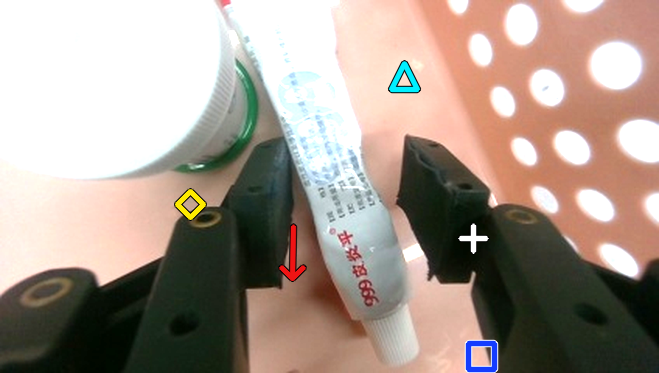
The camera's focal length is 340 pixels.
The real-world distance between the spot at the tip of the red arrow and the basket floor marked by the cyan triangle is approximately seven centimetres.
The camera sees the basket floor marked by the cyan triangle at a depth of eleven centimetres.
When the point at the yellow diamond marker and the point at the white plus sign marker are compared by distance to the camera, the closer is the point at the white plus sign marker.
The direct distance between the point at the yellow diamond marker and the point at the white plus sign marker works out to eight centimetres.
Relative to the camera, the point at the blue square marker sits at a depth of twelve centimetres.
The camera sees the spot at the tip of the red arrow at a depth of eleven centimetres.
